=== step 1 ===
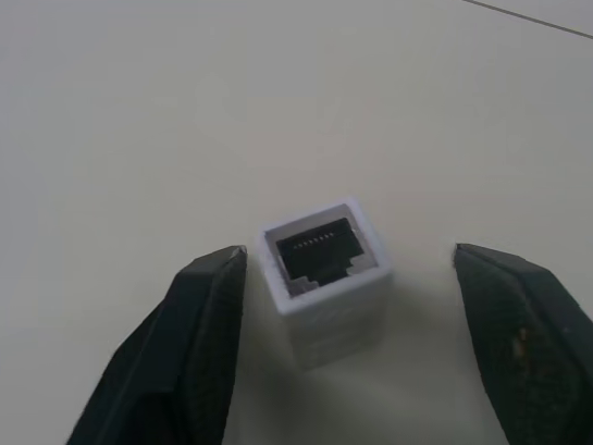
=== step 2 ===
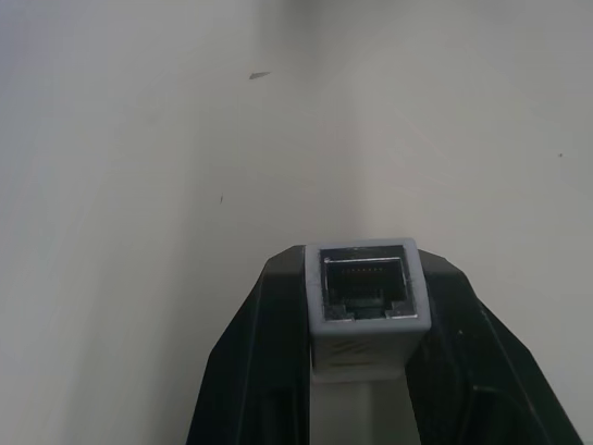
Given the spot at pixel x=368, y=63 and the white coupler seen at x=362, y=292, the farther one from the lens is the spot at pixel x=368, y=63.
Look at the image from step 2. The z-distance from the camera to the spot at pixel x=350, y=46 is 5.9 inches.
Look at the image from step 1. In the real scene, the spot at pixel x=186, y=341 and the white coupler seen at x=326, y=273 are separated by 1.1 inches, point to point.
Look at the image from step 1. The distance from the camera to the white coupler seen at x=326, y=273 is 3.2 inches.
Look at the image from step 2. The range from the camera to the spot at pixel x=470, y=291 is 2.9 inches.
